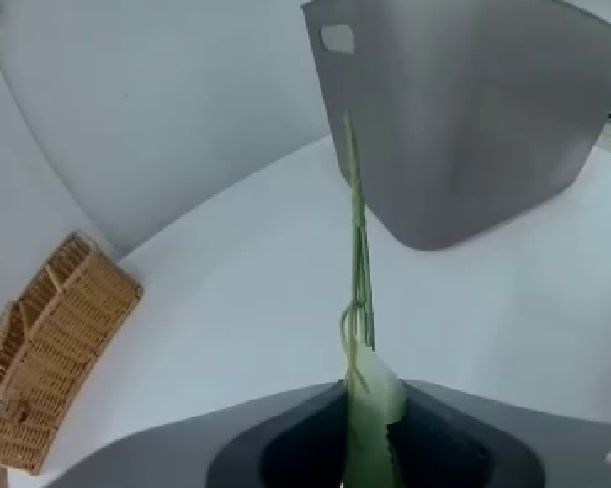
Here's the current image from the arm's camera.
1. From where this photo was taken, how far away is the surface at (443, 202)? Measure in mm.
200 mm
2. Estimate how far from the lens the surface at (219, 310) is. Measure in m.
0.281 m
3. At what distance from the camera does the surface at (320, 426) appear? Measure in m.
0.068 m
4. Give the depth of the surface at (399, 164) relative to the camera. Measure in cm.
19.4 cm
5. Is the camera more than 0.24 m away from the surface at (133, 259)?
Yes
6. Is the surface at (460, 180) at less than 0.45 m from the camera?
Yes
